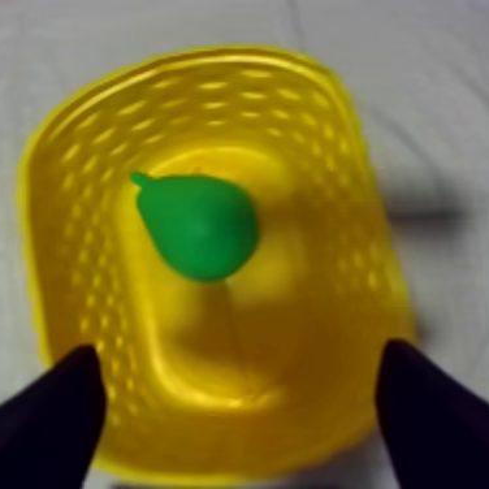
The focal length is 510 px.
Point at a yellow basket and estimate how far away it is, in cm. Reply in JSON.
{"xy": [241, 356], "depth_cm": 32.4}
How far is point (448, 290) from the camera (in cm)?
32.6
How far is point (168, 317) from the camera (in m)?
0.330
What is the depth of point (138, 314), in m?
0.328
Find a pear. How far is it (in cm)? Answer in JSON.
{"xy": [195, 207], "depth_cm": 28.2}
